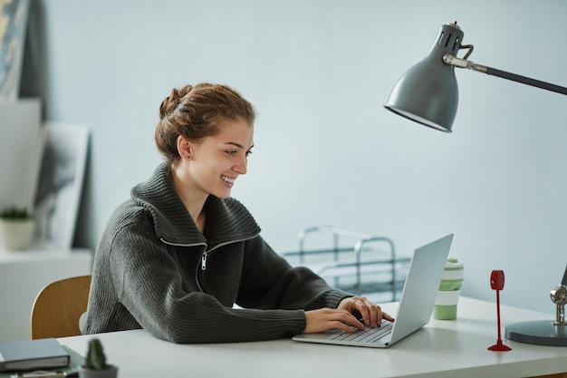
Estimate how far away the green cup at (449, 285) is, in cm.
325.6
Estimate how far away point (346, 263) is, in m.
4.140
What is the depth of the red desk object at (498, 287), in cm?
301.9
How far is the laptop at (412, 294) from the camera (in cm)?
302.6
